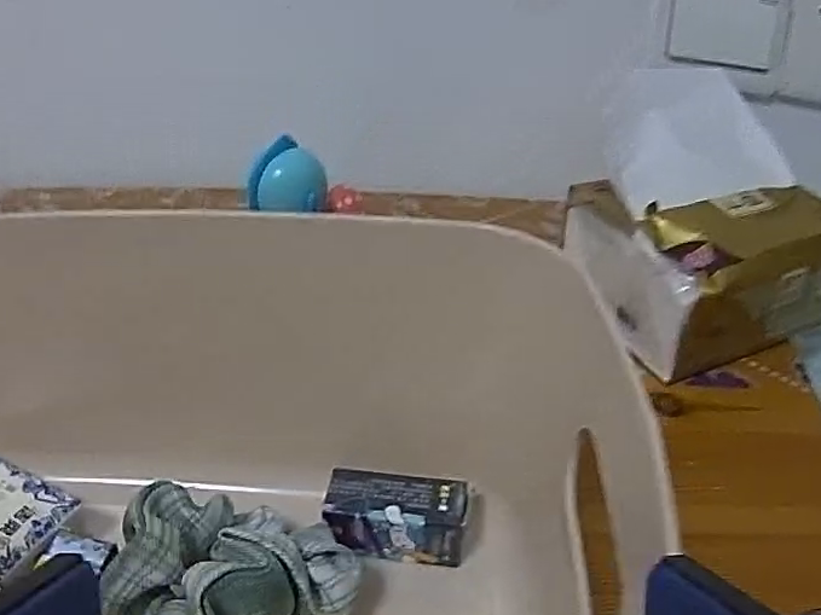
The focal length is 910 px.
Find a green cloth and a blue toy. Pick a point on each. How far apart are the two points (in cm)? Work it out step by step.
Green cloth: pixel (195, 584), depth ≈ 25.9 cm
Blue toy: pixel (288, 180), depth ≈ 47.0 cm
Difference across the image ≈ 16.0 cm
Depth difference = 47.0 - 25.9 = 21.1 cm
Distance = √(difference across the image² + depth difference²) = √(16.0² + 21.1²) = 26.5 cm
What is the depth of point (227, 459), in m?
0.341
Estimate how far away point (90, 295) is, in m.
0.306
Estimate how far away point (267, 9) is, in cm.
52.2
